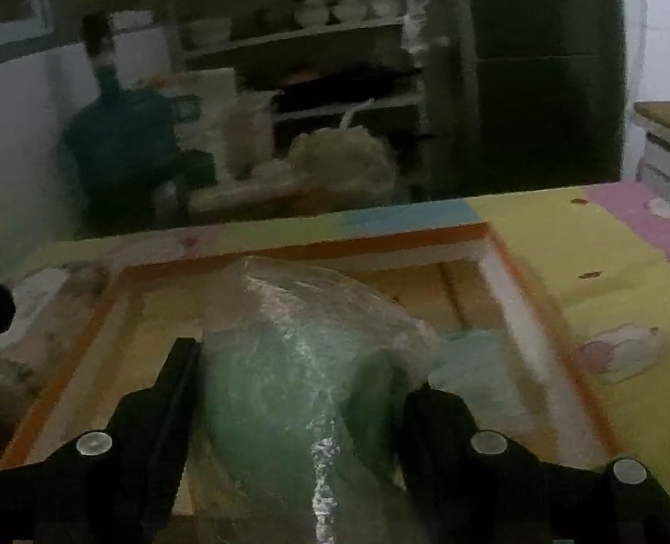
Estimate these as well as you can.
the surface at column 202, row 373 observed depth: 10 cm
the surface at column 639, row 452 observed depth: 20 cm
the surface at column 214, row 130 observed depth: 136 cm
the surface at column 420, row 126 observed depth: 197 cm
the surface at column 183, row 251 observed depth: 46 cm
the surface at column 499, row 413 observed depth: 21 cm
